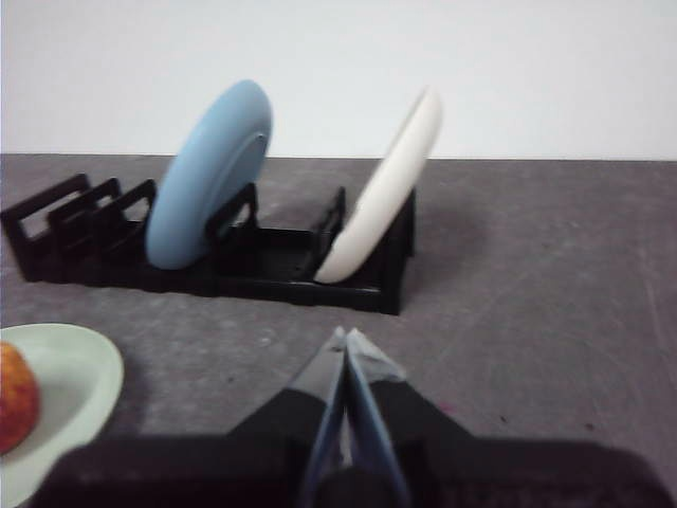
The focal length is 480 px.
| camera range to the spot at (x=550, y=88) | 68.8 cm |
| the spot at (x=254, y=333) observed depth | 40.9 cm |
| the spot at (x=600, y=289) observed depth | 43.1 cm |
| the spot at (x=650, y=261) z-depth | 46.4 cm |
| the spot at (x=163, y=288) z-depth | 47.2 cm |
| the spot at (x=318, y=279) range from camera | 41.4 cm |
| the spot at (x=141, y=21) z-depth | 75.7 cm |
